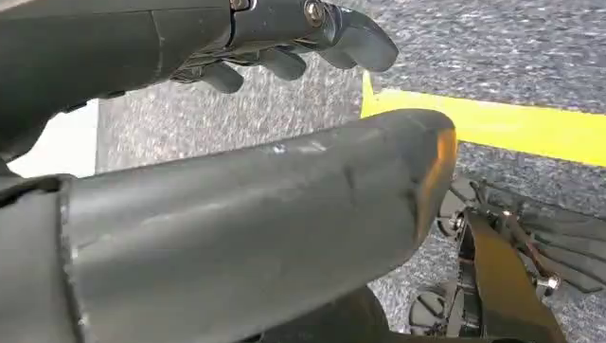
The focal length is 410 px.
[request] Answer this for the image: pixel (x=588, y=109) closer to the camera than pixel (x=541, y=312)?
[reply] No.
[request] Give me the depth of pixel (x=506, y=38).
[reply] 49.8cm.
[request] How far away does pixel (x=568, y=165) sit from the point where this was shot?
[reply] 46.8cm.
